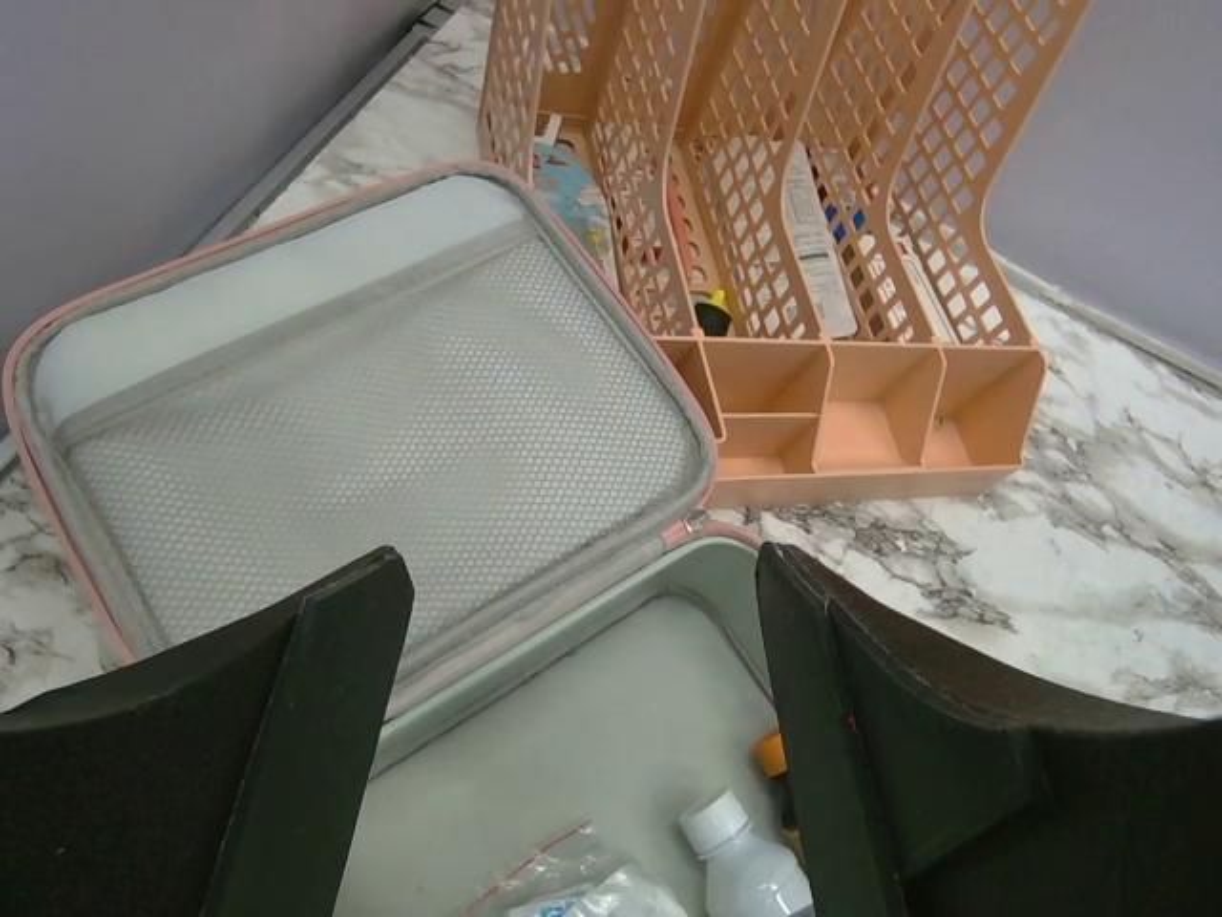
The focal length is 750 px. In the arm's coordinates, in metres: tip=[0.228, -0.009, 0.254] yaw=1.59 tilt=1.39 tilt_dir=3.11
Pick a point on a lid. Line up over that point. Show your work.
Lid: pixel (409, 371)
Going straight down, the gripper lands at: (464, 749)
Offset right in the image ≈ -0.046 m
Offset up in the image ≈ 0.146 m
Image right, in the arm's axes = (cos(yaw), sin(yaw)) = (cos(1.59), sin(1.59)) = (-0.019, 1.000)
Image up, in the arm's axes = (-sin(yaw), cos(yaw)) = (-1.000, -0.019)
Move = offset right × image right + offset up × image up = -0.046 × (-0.019, 1.000) + 0.146 × (-1.000, -0.019) = (-0.145, -0.049) m
Target = tip + move = (0.228, -0.009) + (-0.145, -0.049) = (0.083, -0.058) m
Length of the move = √((-0.145)² + (-0.049)²) = 0.153 m
Lined up already (within 0.02 m)? 0.153 ≥ 0.02, so no
